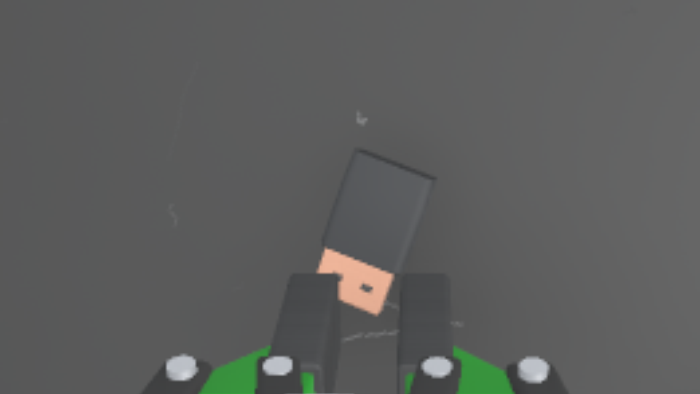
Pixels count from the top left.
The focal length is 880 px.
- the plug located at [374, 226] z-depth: 16.6 centimetres
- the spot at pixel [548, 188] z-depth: 16.4 centimetres
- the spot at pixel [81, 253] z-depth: 18.9 centimetres
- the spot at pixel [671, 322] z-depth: 16.0 centimetres
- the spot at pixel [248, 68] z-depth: 17.6 centimetres
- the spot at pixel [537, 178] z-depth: 16.4 centimetres
